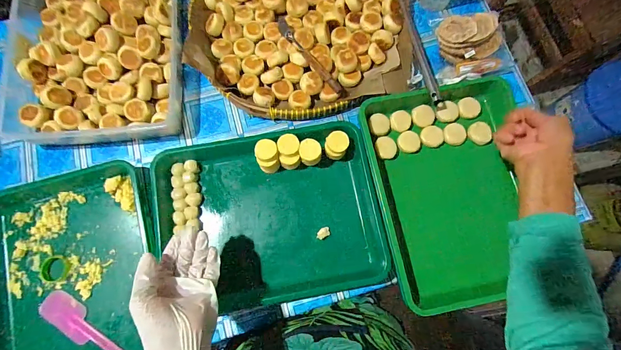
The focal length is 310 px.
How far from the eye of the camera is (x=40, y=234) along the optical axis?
506 millimetres

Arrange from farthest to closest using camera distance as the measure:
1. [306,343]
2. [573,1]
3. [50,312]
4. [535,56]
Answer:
[535,56]
[573,1]
[50,312]
[306,343]

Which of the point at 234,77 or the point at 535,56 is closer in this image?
the point at 234,77

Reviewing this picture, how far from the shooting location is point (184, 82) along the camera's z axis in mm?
576

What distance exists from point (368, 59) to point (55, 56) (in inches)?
21.87

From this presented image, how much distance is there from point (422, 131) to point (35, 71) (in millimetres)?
684

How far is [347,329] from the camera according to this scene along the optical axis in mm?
373

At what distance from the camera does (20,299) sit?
485 mm

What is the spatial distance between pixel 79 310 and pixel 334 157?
480 millimetres

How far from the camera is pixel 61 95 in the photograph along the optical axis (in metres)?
0.53

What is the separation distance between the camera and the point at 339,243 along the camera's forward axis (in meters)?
0.53

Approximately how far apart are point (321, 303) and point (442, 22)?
0.58m

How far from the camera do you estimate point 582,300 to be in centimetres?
31.1

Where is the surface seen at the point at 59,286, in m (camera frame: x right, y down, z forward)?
(-0.403, 0.179, 0.491)

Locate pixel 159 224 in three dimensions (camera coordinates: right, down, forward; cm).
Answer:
(-24.0, 7.9, 48.5)

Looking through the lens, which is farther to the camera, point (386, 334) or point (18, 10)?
point (18, 10)

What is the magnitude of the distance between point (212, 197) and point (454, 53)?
0.52 meters

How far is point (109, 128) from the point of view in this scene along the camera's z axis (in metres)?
0.52

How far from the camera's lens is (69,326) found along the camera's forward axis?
1.570ft

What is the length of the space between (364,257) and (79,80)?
0.59m

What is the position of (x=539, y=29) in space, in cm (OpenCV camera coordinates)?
(90.8, -57.7, 121.0)

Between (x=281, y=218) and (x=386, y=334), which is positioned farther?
(x=281, y=218)

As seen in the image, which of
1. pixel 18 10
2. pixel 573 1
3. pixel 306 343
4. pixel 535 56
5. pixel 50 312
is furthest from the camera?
pixel 535 56
